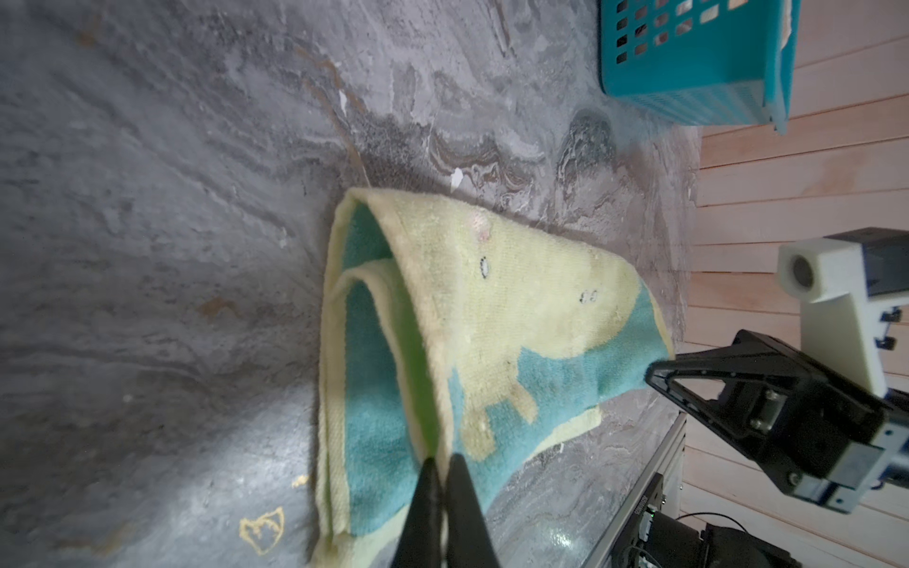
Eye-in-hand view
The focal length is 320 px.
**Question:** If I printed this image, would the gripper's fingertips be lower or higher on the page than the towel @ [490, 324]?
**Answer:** lower

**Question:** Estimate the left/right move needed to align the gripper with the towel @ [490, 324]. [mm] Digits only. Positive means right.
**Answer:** +24

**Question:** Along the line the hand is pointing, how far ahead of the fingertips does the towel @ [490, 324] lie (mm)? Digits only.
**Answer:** 73

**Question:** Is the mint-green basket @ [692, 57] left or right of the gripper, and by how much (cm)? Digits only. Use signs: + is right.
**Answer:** +16.2

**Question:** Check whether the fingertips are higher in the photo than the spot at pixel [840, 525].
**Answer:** yes

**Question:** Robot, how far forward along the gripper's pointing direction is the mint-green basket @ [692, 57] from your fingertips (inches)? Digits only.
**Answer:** 7.2

